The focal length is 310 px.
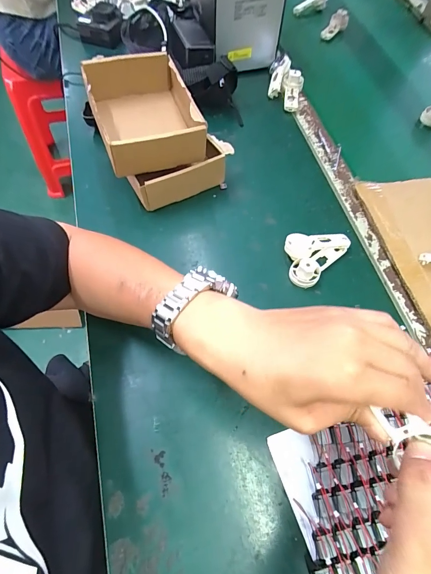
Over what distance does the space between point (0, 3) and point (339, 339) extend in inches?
49.38

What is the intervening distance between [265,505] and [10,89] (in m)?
1.413

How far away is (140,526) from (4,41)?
1.308m

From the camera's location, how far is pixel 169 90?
516 mm

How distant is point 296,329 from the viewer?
0.671 ft

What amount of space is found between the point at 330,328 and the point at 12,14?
122.9 cm

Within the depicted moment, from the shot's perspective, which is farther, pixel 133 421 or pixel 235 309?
pixel 133 421

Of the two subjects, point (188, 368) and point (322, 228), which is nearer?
point (188, 368)

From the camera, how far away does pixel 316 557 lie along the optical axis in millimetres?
273

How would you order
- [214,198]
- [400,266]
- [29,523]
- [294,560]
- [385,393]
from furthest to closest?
[214,198] > [400,266] > [294,560] > [29,523] > [385,393]

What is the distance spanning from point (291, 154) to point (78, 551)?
618 mm

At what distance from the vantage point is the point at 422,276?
0.430 meters

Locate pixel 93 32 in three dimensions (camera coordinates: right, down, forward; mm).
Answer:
(-244, -506, 678)

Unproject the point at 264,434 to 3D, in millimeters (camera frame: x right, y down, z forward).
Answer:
(54, 164, 331)

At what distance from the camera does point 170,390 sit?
1.173ft

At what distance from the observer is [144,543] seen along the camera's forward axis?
0.931 feet

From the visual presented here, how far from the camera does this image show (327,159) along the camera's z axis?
1.803 ft

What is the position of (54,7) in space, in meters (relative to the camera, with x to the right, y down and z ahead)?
(-0.444, -0.762, 0.937)

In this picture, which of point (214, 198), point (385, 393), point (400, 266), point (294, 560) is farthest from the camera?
point (214, 198)

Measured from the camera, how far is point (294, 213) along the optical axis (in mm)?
477

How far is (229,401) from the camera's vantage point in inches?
13.82

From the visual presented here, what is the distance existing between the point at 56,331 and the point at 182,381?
0.939 meters

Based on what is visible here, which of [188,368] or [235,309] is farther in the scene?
[188,368]
